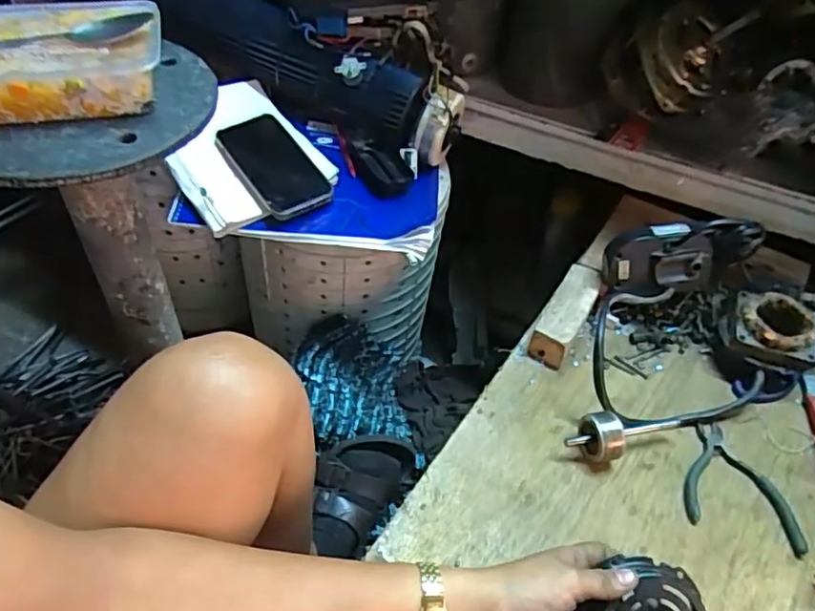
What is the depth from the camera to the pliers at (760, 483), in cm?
54.3
